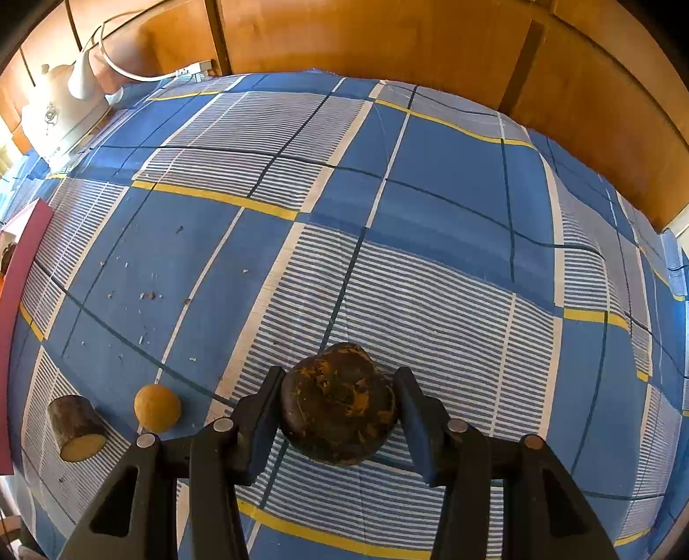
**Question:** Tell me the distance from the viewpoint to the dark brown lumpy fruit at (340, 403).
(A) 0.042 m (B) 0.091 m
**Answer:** B

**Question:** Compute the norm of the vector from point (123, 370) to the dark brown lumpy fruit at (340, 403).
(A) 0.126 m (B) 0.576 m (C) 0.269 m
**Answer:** A

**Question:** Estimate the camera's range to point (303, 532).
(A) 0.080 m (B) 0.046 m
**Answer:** A

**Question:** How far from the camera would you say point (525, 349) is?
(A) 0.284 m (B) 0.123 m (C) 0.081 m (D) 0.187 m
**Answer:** B

